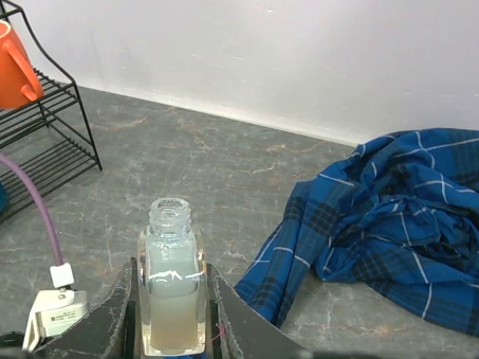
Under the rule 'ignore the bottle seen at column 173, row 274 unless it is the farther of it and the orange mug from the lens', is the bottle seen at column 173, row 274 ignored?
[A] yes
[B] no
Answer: A
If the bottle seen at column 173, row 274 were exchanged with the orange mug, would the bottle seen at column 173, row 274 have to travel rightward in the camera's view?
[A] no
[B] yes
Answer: A
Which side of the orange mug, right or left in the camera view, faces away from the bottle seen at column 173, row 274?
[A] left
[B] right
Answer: A
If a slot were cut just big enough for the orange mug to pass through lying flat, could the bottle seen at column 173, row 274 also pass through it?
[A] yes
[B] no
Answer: A
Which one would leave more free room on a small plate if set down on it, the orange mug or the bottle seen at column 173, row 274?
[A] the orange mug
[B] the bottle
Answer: B
